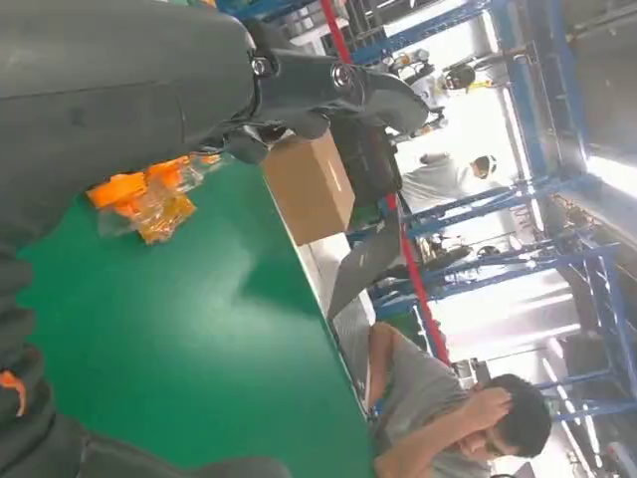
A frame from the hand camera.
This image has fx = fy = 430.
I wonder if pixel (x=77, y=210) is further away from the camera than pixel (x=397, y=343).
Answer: No
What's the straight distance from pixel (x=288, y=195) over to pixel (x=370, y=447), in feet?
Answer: Approximately 2.1 feet
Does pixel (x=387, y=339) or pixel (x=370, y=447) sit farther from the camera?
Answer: Pixel (x=387, y=339)
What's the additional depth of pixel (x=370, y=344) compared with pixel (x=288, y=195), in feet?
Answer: Approximately 1.3 feet
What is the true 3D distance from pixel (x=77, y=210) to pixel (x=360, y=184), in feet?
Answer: Approximately 5.8 feet
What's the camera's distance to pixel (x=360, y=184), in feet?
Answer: Approximately 6.9 feet
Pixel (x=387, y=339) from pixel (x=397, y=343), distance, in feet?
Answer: Approximately 0.1 feet
